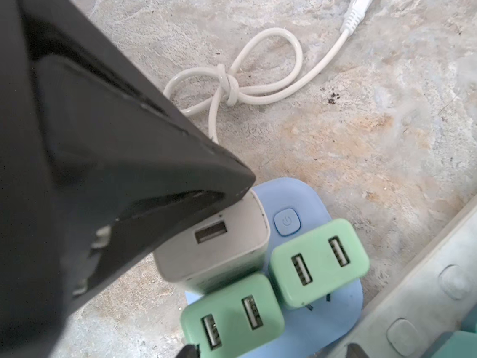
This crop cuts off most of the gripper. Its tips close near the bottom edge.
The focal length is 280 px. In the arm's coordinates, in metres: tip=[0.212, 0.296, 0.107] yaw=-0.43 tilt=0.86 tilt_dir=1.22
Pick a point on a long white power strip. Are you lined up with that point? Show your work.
Long white power strip: at (424, 303)
Spot straight below the gripper: (279, 344)
Gap right in the picture ≈ 0.081 m
Gap up in the picture ≈ 0.020 m
Picture right, in the arm's axes = (cos(yaw), sin(yaw)) = (cos(-0.43), sin(-0.43)) = (0.909, -0.417)
Picture up, in the arm's axes = (-sin(yaw), cos(yaw)) = (0.417, 0.909)
Move = gap right × picture right + gap up × picture up = 0.081 × (0.909, -0.417) + 0.020 × (0.417, 0.909) = (0.082, -0.016) m
Target = tip + move = (0.212, 0.296) + (0.082, -0.016) = (0.294, 0.280) m
Length of the move = √(0.082² + (-0.016)²) = 0.084 m
Lined up (within 0.02 m)? 0.084 ≥ 0.02, so no
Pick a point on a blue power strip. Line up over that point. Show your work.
Blue power strip: at (294, 208)
Spot straight below the gripper: (279, 344)
Gap right in the picture ≈ 0.011 m
Gap up in the picture ≈ 0.073 m
Picture right, in the arm's axes = (cos(yaw), sin(yaw)) = (cos(-0.43), sin(-0.43)) = (0.909, -0.417)
Picture up, in the arm's axes = (-sin(yaw), cos(yaw)) = (0.417, 0.909)
Move = gap right × picture right + gap up × picture up = 0.011 × (0.909, -0.417) + 0.073 × (0.417, 0.909) = (0.040, 0.062) m
Target = tip + move = (0.212, 0.296) + (0.040, 0.062) = (0.252, 0.358) m
Length of the move = √(0.040² + 0.062²) = 0.074 m
Lined up to begin with (within 0.02 m)? 0.074 ≥ 0.02, so no
